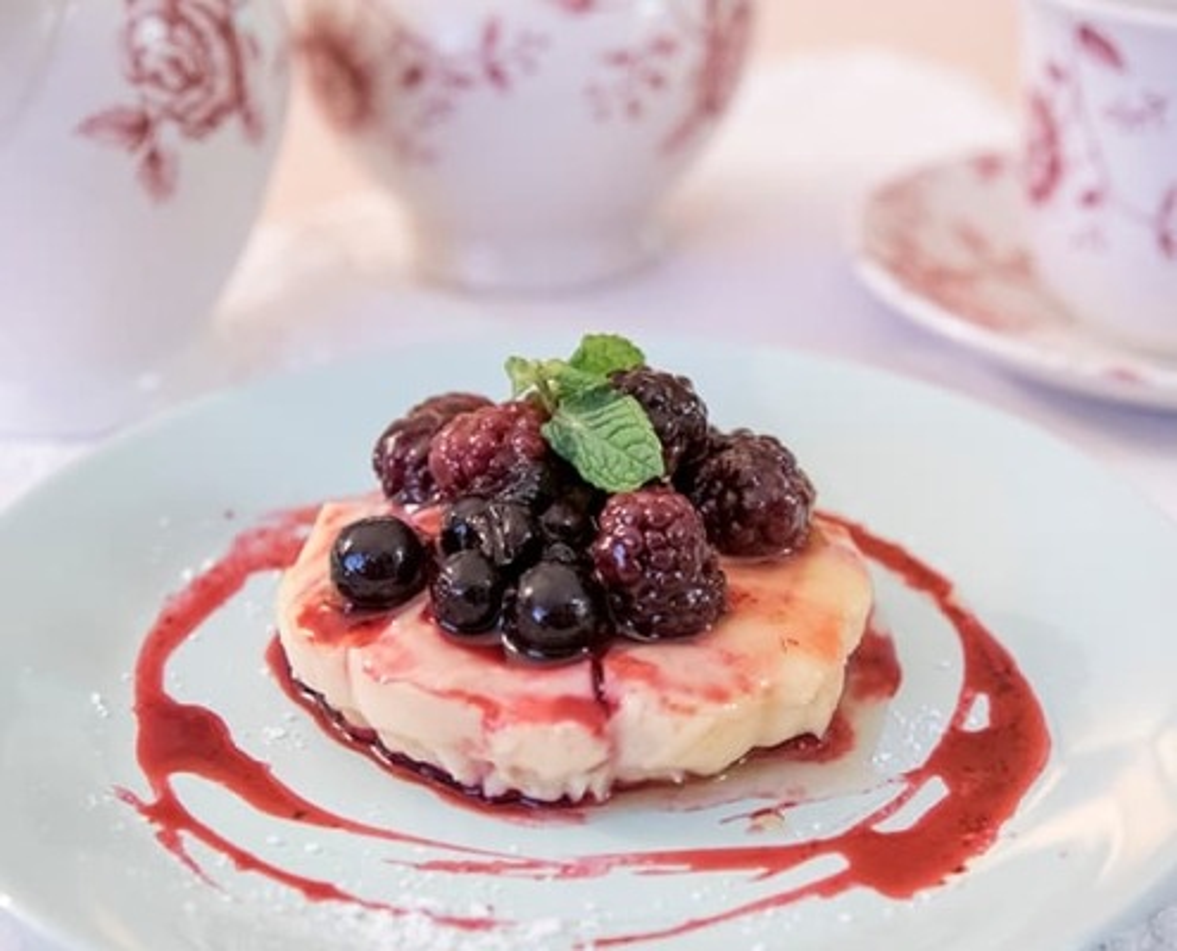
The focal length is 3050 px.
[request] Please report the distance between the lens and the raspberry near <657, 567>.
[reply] The raspberry near <657, 567> sits about 43.4 cm away.
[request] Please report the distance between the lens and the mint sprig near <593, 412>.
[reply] The mint sprig near <593, 412> sits about 45.1 cm away.
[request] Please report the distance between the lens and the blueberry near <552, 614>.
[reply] The blueberry near <552, 614> sits about 43.3 cm away.
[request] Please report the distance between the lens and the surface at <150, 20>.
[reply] The surface at <150, 20> sits about 52.0 cm away.
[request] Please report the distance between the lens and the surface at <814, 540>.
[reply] The surface at <814, 540> sits about 47.0 cm away.
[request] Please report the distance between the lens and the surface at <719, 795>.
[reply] The surface at <719, 795> sits about 43.7 cm away.
